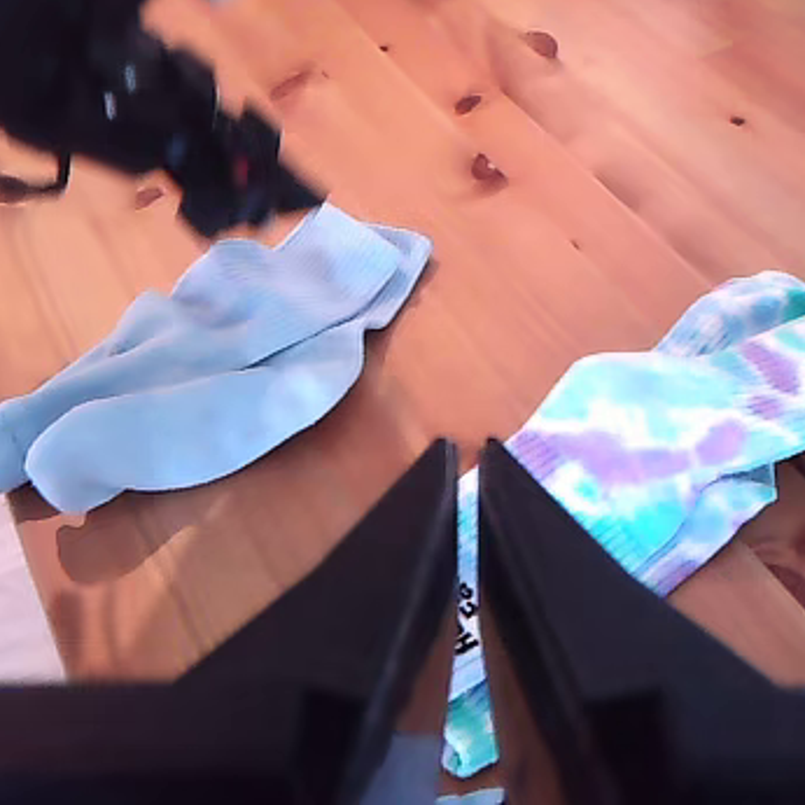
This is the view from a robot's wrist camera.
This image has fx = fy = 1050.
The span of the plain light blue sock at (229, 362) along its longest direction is 235 mm.
